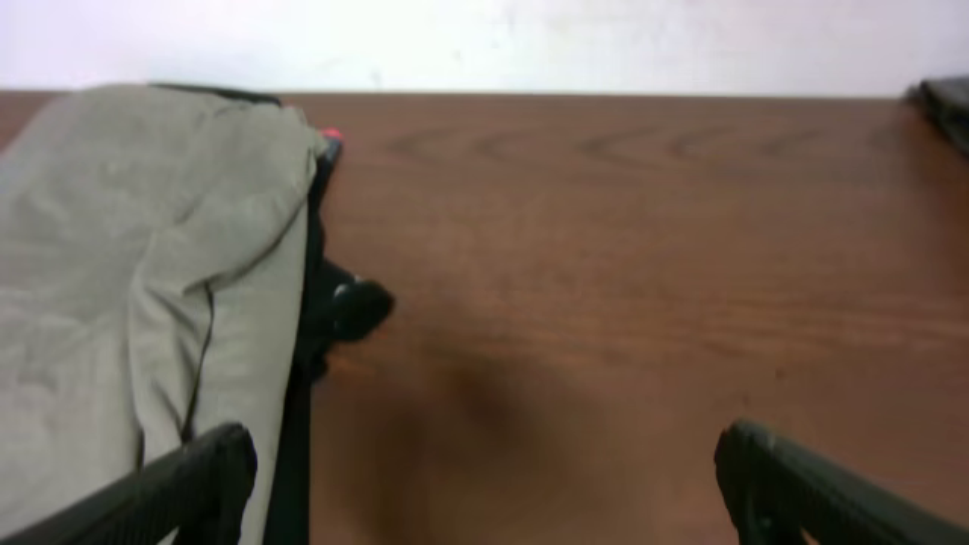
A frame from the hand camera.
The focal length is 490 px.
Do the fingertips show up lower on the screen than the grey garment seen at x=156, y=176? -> Yes
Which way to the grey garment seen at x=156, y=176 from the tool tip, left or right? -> Left
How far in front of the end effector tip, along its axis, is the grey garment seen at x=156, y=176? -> 12.0 inches
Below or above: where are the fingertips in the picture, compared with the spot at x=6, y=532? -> Above
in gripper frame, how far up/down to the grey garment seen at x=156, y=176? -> 1.1 inches down
